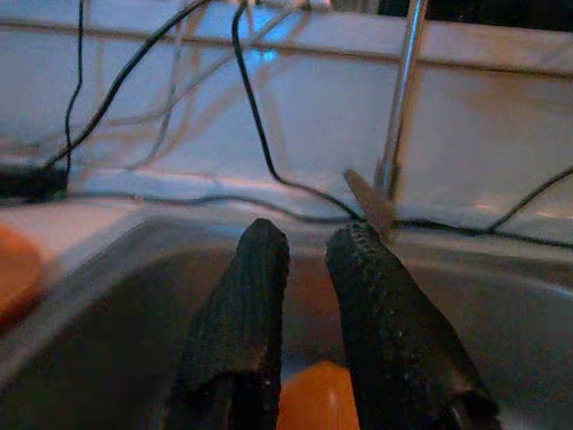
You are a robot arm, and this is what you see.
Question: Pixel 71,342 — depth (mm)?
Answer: 237 mm

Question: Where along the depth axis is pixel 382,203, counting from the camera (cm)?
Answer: 36.9 cm

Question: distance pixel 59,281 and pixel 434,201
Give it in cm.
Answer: 41.5 cm

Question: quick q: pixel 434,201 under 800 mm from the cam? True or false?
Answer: true

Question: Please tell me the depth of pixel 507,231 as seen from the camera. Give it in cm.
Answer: 45.1 cm

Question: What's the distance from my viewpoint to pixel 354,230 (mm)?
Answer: 96 mm

